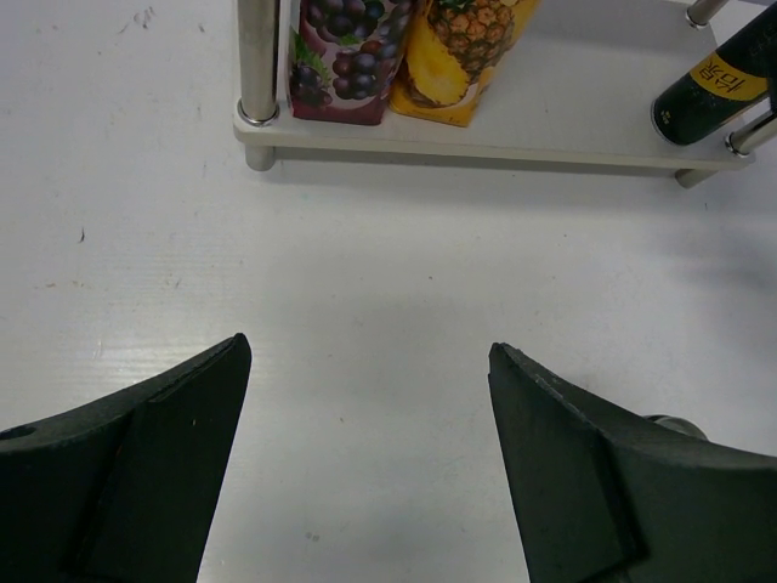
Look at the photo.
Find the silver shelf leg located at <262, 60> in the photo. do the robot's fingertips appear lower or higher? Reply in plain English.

In the photo, the robot's fingertips appear lower than the silver shelf leg located at <262, 60>.

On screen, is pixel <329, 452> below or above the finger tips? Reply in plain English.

In the photo, pixel <329, 452> is below the finger tips.

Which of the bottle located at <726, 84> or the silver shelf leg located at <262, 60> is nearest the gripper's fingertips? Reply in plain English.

Go with the silver shelf leg.

